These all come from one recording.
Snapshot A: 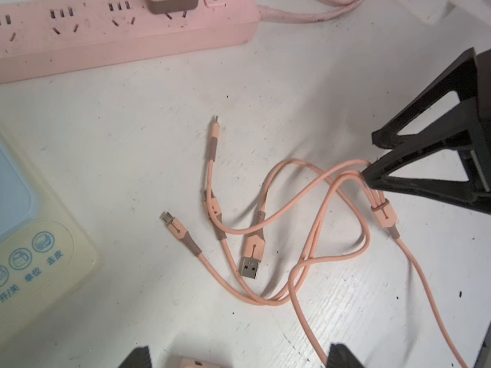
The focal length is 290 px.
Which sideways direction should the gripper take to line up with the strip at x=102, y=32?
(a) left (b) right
(a) left
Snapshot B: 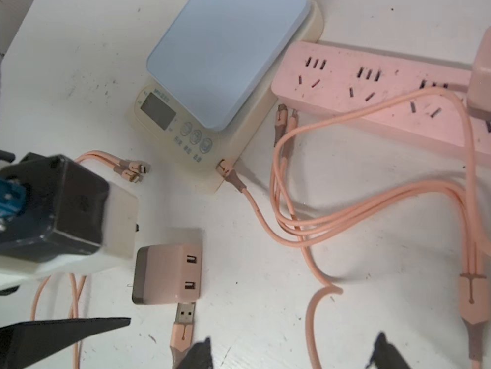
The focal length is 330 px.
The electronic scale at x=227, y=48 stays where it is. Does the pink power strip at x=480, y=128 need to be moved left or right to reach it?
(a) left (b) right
(a) left
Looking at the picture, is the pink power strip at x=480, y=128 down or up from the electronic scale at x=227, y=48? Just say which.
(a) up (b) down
(b) down
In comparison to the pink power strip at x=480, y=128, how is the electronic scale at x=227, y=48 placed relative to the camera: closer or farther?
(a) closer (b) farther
(b) farther
